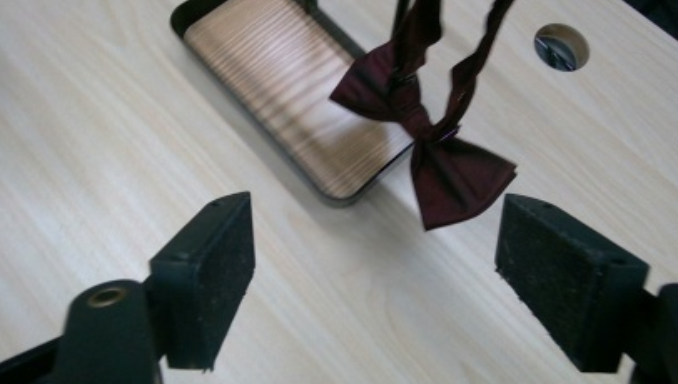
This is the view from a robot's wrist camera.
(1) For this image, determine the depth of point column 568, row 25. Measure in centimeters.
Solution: It's 32.4cm away.
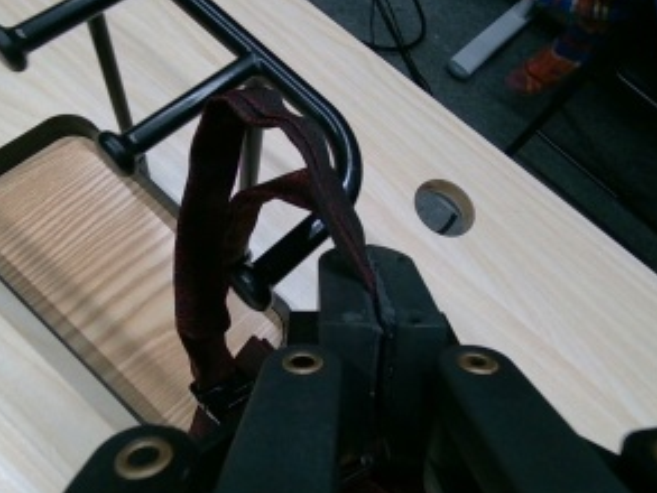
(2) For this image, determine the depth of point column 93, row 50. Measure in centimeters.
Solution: It's 36.1cm away.
